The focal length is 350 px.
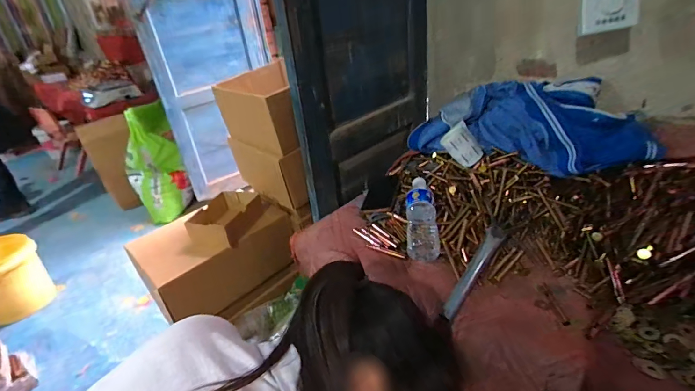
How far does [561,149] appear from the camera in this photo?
70.2 cm

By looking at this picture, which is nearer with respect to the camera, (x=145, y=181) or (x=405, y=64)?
(x=405, y=64)

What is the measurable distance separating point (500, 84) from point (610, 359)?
22.98 inches

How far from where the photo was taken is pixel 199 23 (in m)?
1.46

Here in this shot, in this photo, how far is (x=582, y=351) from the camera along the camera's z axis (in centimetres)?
50.9

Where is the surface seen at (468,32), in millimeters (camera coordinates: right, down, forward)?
(314, -421, 913)

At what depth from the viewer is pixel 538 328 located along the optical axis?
1.819ft

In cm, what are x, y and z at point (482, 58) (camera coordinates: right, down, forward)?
(35.1, -35.7, 92.0)

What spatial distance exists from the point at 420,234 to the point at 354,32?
20.60 inches

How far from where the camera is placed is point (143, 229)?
66.10 inches

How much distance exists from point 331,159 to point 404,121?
0.973 feet

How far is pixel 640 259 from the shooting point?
0.59 metres

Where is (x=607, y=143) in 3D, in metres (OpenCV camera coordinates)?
(0.506, -0.100, 0.688)

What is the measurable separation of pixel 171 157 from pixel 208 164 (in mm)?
161

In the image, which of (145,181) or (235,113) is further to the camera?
(145,181)

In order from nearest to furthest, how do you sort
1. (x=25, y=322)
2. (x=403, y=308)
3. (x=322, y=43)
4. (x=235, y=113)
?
(x=403, y=308), (x=322, y=43), (x=235, y=113), (x=25, y=322)

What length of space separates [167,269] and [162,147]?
0.91 metres

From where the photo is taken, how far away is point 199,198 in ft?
5.51

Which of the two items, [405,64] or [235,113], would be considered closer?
[235,113]

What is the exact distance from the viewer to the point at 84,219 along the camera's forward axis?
6.220 feet

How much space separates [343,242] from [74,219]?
182.8cm

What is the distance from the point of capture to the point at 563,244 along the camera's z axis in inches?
26.56

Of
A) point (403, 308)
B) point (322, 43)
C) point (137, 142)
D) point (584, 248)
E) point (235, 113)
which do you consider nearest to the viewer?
point (403, 308)
